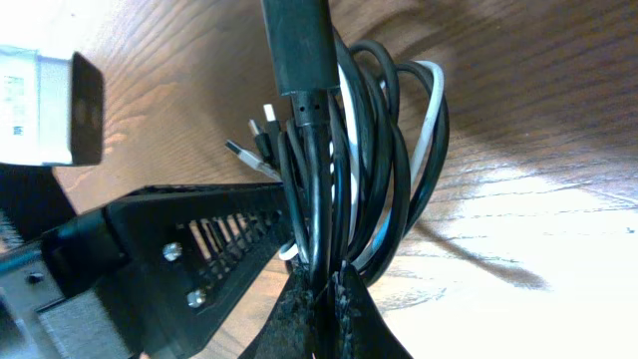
[INFO] point (67, 98) observed depth: 11 cm
[INFO] camera-to-point (376, 160) distance: 11 cm
[INFO] camera-to-point (492, 135) distance: 12 cm
[INFO] camera depth of point (222, 248): 14 cm
[INFO] point (65, 219) distance from lens: 14 cm
[INFO] 3D dist point (222, 248) to point (67, 98): 8 cm
[INFO] camera depth of point (150, 27): 29 cm
[INFO] depth reading for point (439, 199): 14 cm
